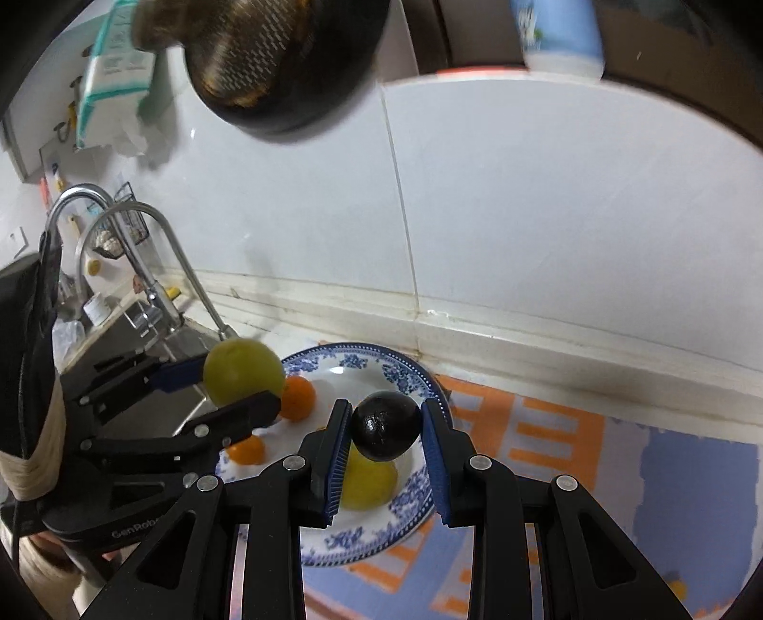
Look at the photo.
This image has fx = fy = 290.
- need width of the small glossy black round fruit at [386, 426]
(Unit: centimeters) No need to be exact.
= 3
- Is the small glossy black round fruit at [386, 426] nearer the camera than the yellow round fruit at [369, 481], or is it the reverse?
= small glossy black round fruit
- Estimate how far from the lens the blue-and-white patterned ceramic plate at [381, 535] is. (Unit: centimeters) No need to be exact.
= 16
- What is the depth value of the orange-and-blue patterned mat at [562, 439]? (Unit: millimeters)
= 192
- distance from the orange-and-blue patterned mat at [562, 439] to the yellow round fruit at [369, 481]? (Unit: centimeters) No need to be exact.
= 15
